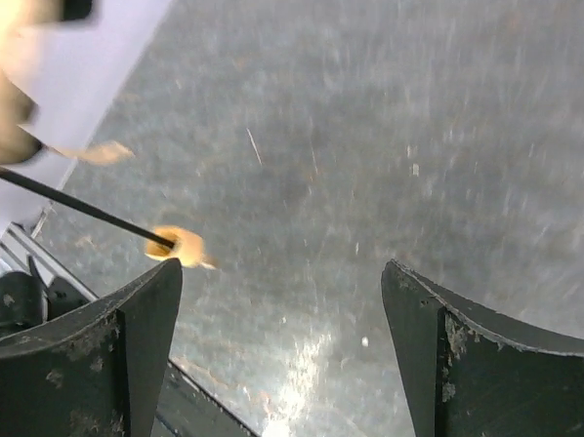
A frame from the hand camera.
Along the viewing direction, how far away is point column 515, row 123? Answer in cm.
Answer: The estimated depth of point column 515, row 123 from the camera is 41.8 centimetres.
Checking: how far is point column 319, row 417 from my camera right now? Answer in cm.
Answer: The estimated depth of point column 319, row 417 from the camera is 40.1 centimetres.
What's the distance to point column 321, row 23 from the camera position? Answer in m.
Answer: The range from the camera to point column 321, row 23 is 0.581 metres.
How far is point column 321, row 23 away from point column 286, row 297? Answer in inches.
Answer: The straight-line distance between point column 321, row 23 and point column 286, row 297 is 16.2 inches.
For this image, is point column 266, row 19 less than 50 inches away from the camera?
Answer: Yes
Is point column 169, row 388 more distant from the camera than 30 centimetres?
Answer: Yes
